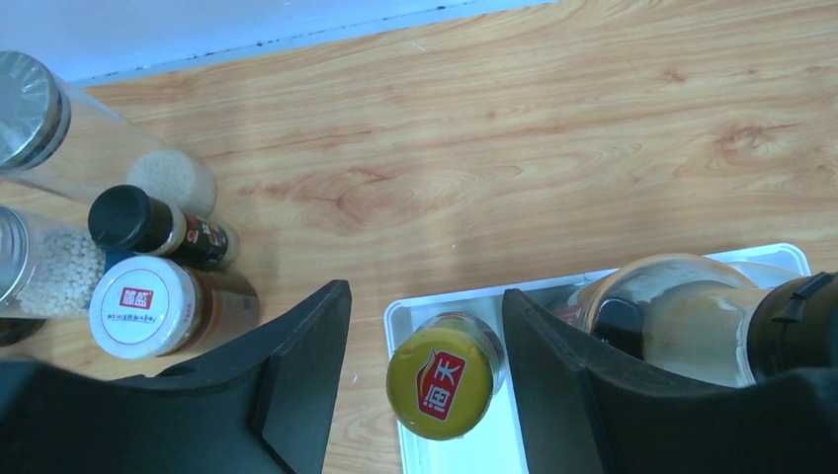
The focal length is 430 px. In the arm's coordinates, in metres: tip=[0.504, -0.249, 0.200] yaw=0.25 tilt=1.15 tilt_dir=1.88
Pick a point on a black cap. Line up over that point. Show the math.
Black cap: at (129, 217)
Spot straight below the gripper: (453, 329)
Gap right in the image ≈ -0.188 m
Gap up in the image ≈ 0.055 m
Image right, in the arm's axes = (cos(yaw), sin(yaw)) = (cos(0.25), sin(0.25)) = (0.969, 0.247)
Image up, in the arm's axes = (-sin(yaw), cos(yaw)) = (-0.247, 0.969)
Move = gap right · image right + gap up · image up = -0.188 · (0.969, 0.247) + 0.055 · (-0.247, 0.969) = (-0.196, 0.007) m
Goal = tip + move = (0.504, -0.249) + (-0.196, 0.007) = (0.308, -0.242) m
Length of the move = √((-0.196)² + 0.007²) = 0.196 m
Lined up already (within 0.02 m)? 0.196 ≥ 0.02, so no
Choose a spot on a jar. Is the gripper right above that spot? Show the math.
Jar: at (74, 150)
Spot straight below the gripper: (453, 329)
Gap right in the image ≈ -0.207 m
Gap up in the image ≈ 0.086 m
Image right, in the arm's axes = (cos(yaw), sin(yaw)) = (cos(0.25), sin(0.25)) = (0.969, 0.247)
Image up, in the arm's axes = (-sin(yaw), cos(yaw)) = (-0.247, 0.969)
Move = gap right · image right + gap up · image up = -0.207 · (0.969, 0.247) + 0.086 · (-0.247, 0.969) = (-0.222, 0.032) m
Goal = tip + move = (0.504, -0.249) + (-0.222, 0.032) = (0.282, -0.217) m
Length of the move = √((-0.222)² + 0.032²) = 0.224 m
Lined up (within 0.02 m)? 0.224 ≥ 0.02, so no
